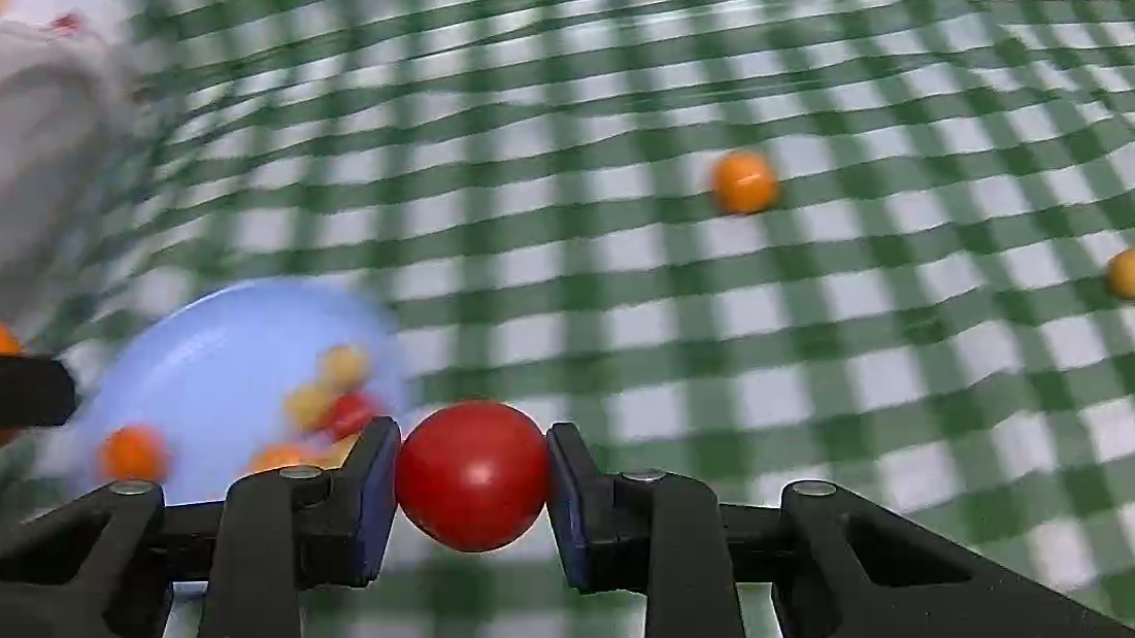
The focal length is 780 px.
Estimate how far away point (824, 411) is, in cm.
33.3
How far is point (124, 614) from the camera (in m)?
0.066
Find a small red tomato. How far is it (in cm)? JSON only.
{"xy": [473, 476], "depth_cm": 12.5}
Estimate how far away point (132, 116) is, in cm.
65.0
